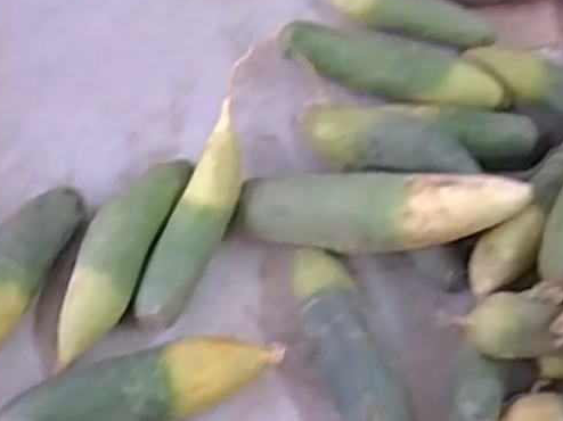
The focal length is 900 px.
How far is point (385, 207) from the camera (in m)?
0.753
